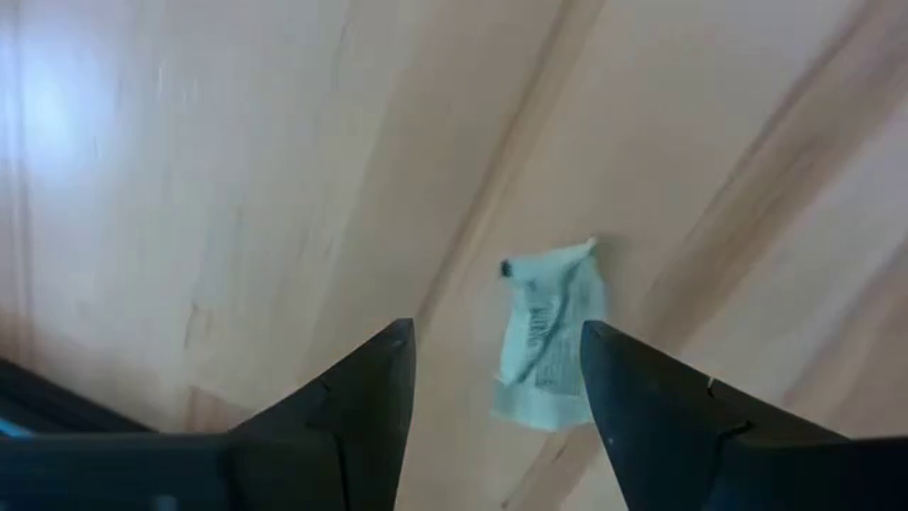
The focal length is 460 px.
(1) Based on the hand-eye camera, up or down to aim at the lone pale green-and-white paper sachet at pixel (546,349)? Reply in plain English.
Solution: Down.
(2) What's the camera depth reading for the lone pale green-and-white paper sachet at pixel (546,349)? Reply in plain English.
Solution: Close to 13.6 cm.
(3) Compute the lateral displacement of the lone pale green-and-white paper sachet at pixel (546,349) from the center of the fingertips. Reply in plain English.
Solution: Roughly 1.6 cm right for the lone pale green-and-white paper sachet at pixel (546,349).
